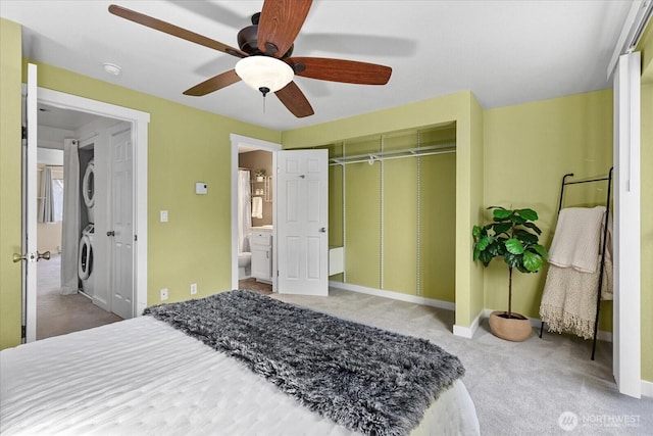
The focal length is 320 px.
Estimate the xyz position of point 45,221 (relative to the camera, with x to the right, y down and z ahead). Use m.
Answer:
(-6.72, 0.07, 7.54)

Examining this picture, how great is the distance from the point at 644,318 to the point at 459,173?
1.70 m

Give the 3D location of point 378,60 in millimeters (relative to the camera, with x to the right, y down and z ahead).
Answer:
(398, -1215, 2438)

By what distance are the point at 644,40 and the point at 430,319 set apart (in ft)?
9.48

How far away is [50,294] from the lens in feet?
14.6

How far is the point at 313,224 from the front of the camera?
4543 millimetres

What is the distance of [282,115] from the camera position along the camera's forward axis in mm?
3869

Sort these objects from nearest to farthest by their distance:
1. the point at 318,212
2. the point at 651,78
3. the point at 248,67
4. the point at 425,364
the point at 425,364 → the point at 248,67 → the point at 651,78 → the point at 318,212

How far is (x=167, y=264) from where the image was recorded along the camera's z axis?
336 centimetres

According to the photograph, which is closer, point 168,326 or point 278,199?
point 168,326

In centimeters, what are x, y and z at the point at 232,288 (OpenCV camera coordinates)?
(-119, 89, 398)

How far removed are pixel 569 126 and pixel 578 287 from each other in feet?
5.22

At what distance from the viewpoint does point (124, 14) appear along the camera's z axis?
1304 mm

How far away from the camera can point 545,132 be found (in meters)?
3.29

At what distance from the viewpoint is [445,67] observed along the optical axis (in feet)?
8.44

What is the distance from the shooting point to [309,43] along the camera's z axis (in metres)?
2.20

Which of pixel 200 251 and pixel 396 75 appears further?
pixel 200 251

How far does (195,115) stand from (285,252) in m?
2.16

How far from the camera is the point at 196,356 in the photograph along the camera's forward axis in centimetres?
138

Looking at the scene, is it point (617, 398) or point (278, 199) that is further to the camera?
point (278, 199)

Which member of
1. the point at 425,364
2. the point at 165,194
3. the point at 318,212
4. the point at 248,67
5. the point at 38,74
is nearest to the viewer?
the point at 425,364

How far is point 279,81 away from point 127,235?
2.82 meters

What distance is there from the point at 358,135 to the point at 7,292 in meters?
3.36
